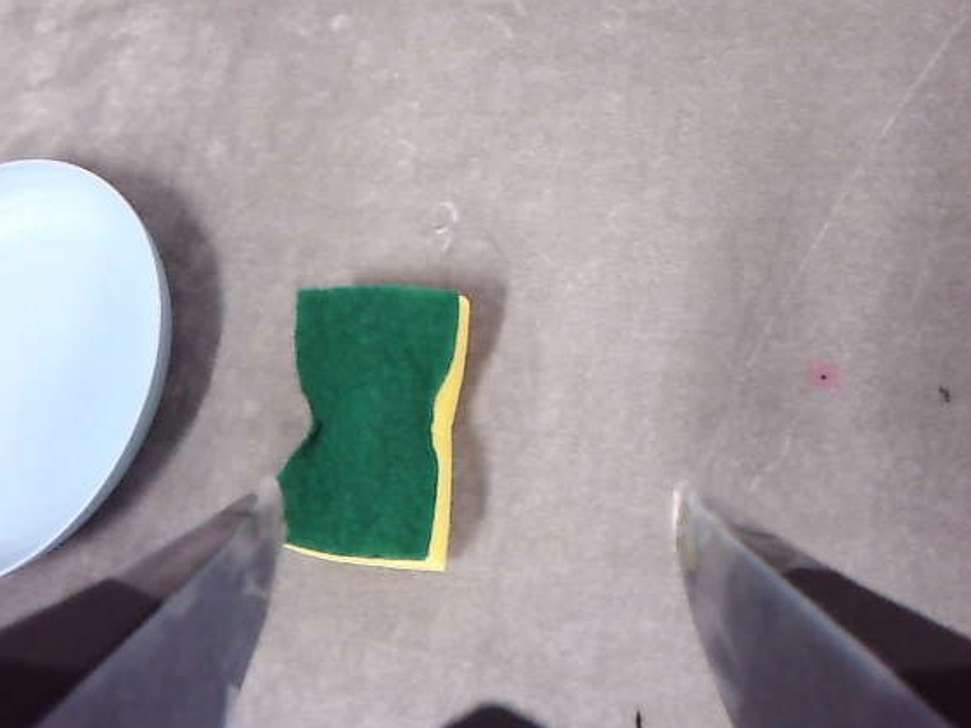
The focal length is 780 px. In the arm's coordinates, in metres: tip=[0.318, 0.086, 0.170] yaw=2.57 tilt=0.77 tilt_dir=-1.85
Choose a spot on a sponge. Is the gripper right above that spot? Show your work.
Sponge: pixel (366, 483)
Where the gripper would land: (595, 581)
Offset right in the image ≈ -0.074 m
Offset up in the image ≈ 0.031 m
Image right, in the arm's axes = (cos(yaw), sin(yaw)) = (cos(2.57), sin(2.57)) = (-0.841, 0.541)
Image up, in the arm's axes = (-sin(yaw), cos(yaw)) = (-0.541, -0.841)
Move = offset right · image right + offset up · image up = -0.074 · (-0.841, 0.541) + 0.031 · (-0.541, -0.841) = (0.045, -0.066) m
Target = tip + move = (0.318, 0.086) + (0.045, -0.066) = (0.363, 0.020) m
Length of the move = √(0.045² + (-0.066)²) = 0.080 m
Lined up (within 0.02 m)? 0.080 ≥ 0.02, so no
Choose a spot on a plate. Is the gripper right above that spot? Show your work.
Plate: pixel (42, 287)
Where the gripper would land: (595, 581)
Offset right in the image ≈ -0.258 m
Offset up in the image ≈ 0.138 m
Image right, in the arm's axes = (cos(yaw), sin(yaw)) = (cos(2.57), sin(2.57)) = (-0.841, 0.541)
Image up, in the arm's axes = (-sin(yaw), cos(yaw)) = (-0.541, -0.841)
Move = offset right · image right + offset up · image up = -0.258 · (-0.841, 0.541) + 0.138 · (-0.541, -0.841) = (0.142, -0.256) m
Target = tip + move = (0.318, 0.086) + (0.142, -0.256) = (0.460, -0.170) m
Length of the move = √(0.142² + (-0.256)²) = 0.293 m
Lined up (within 0.02 m)? 0.293 ≥ 0.02, so no
